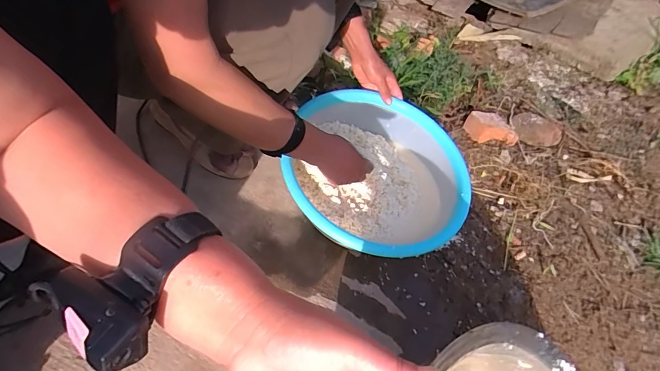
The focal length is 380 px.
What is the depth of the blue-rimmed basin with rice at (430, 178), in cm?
75.5
